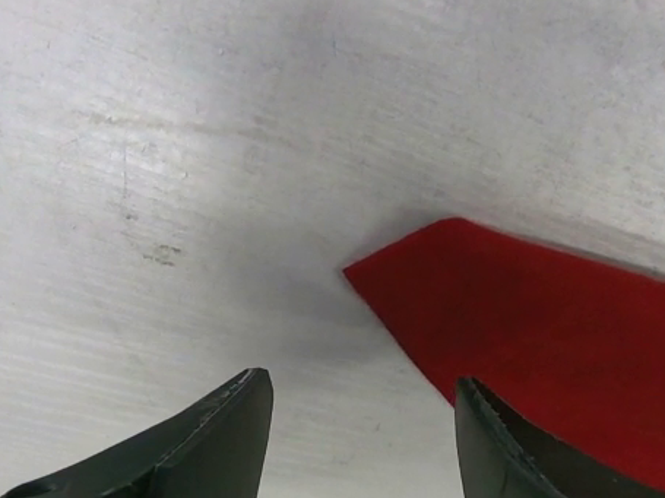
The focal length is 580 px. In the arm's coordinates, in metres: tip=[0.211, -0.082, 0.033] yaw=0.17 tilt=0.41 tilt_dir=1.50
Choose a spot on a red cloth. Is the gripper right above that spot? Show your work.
Red cloth: at (637, 368)
Going straight down, the gripper lands at: (356, 341)
Offset right in the image ≈ 0.082 m
Offset up in the image ≈ -0.005 m
Image right, in the arm's axes = (cos(yaw), sin(yaw)) = (cos(0.17), sin(0.17)) = (0.986, 0.169)
Image up, in the arm's axes = (-sin(yaw), cos(yaw)) = (-0.169, 0.986)
Move = offset right × image right + offset up × image up = 0.082 × (0.986, 0.169) + (-0.005) × (-0.169, 0.986) = (0.082, 0.009) m
New position = tip + move = (0.211, -0.082) + (0.082, 0.009) = (0.293, -0.073) m
Distance to move = √(0.082² + 0.009²) = 0.082 m
Lined up (within 0.02 m)? 0.082 ≥ 0.02, so no
